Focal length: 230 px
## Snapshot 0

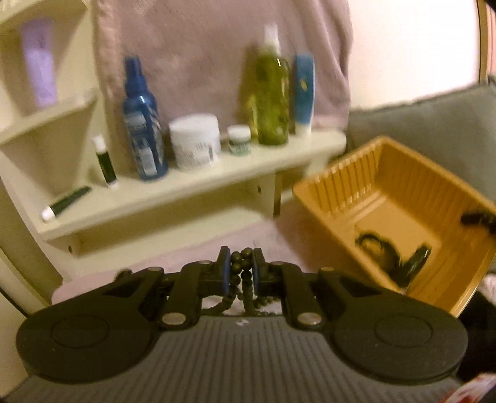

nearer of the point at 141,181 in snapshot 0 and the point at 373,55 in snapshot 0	the point at 141,181 in snapshot 0
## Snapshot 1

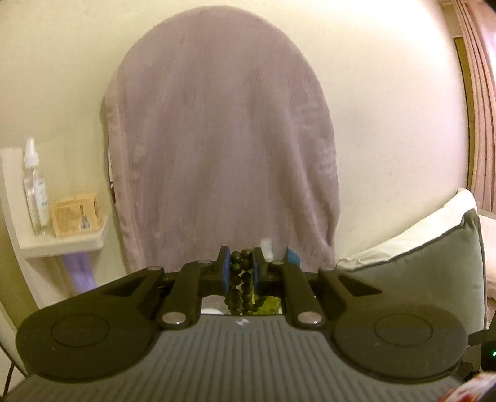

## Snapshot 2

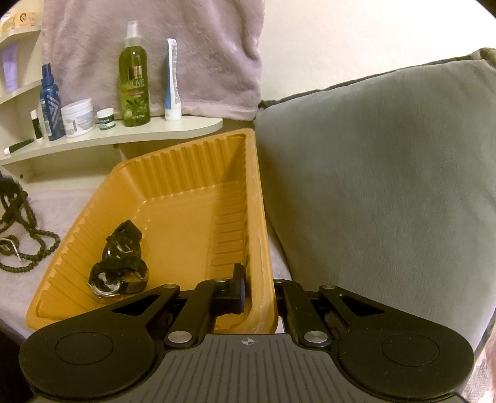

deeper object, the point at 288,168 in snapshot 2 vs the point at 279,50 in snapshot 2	the point at 279,50 in snapshot 2
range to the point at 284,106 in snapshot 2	289 millimeters
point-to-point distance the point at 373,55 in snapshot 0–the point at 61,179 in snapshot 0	692 millimeters
